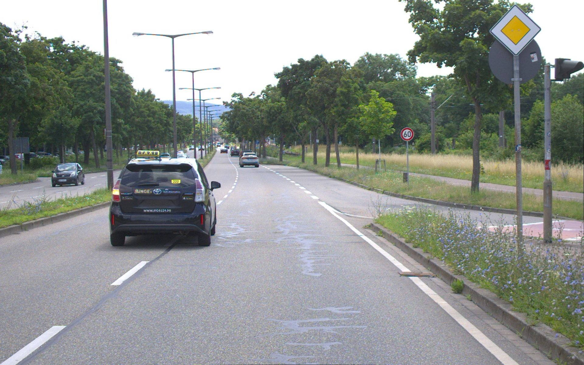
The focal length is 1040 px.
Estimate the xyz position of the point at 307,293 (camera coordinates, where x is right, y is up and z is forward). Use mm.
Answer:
(202, -1338, 12279)

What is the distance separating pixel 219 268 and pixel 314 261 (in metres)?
1.80

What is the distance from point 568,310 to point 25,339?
4.78 meters

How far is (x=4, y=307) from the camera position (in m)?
11.0

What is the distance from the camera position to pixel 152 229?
16905 mm

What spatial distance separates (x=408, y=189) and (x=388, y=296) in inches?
1381

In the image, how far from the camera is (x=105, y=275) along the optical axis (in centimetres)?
1400

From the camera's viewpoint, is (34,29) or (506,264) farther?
(34,29)

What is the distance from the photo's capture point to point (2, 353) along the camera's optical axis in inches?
328

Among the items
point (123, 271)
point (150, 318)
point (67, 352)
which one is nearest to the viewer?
point (67, 352)

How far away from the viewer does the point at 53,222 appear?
24.3m

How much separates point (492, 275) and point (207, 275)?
4018 millimetres

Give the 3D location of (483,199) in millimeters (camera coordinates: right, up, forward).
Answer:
(6863, -741, 37063)

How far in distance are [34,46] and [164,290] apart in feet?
225

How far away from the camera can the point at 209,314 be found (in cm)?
1060

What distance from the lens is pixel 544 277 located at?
961cm

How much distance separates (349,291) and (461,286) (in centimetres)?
134

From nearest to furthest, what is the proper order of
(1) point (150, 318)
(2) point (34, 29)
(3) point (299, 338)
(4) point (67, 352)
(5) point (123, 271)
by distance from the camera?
1. (4) point (67, 352)
2. (3) point (299, 338)
3. (1) point (150, 318)
4. (5) point (123, 271)
5. (2) point (34, 29)

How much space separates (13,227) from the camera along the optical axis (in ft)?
69.3

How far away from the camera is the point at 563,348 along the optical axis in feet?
26.3

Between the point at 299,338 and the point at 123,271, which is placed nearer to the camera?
the point at 299,338

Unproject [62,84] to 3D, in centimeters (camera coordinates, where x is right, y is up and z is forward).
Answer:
(-1736, 712, 7950)

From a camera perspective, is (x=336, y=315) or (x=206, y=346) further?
(x=336, y=315)
